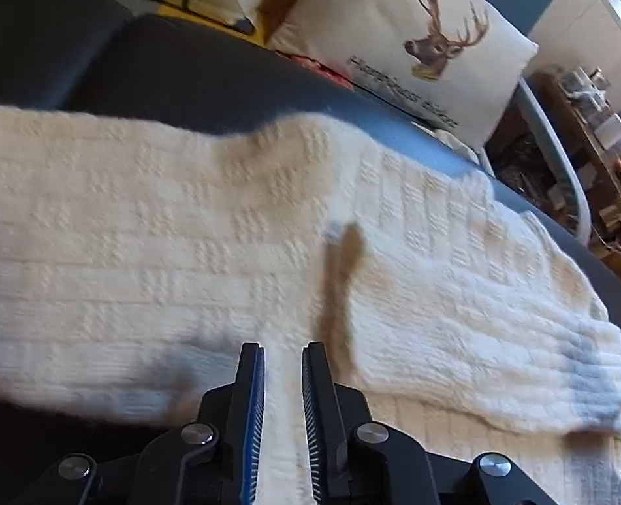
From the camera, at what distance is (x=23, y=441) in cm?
9.5

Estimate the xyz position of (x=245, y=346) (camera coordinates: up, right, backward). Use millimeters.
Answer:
(-29, -20, -121)

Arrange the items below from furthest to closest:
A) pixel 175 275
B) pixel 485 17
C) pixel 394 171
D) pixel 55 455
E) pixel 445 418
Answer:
1. pixel 485 17
2. pixel 394 171
3. pixel 445 418
4. pixel 175 275
5. pixel 55 455

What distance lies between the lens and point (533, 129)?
0.753 meters

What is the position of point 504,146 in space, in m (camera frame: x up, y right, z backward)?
(0.376, 0.700, -1.289)

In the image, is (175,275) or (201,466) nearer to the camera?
(201,466)

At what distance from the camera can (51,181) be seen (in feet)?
0.442

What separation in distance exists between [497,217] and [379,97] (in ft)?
1.610

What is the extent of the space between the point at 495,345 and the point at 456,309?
38mm

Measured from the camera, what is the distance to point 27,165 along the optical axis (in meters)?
0.131

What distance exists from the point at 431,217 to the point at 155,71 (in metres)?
0.195

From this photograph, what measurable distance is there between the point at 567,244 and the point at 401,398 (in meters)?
0.409

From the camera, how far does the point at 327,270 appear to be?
186 millimetres

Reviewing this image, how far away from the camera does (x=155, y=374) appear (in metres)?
0.124

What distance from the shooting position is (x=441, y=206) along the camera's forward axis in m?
0.267

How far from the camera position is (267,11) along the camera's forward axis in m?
0.649

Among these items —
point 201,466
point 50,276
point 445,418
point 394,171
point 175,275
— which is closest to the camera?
point 201,466

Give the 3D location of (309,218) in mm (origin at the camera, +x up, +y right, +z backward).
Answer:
(16, -1, -188)

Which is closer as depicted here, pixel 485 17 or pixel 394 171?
pixel 394 171

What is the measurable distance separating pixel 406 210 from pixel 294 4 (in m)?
0.602

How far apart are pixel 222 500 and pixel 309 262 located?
0.128 metres

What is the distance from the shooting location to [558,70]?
1.094m

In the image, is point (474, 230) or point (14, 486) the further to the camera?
point (474, 230)
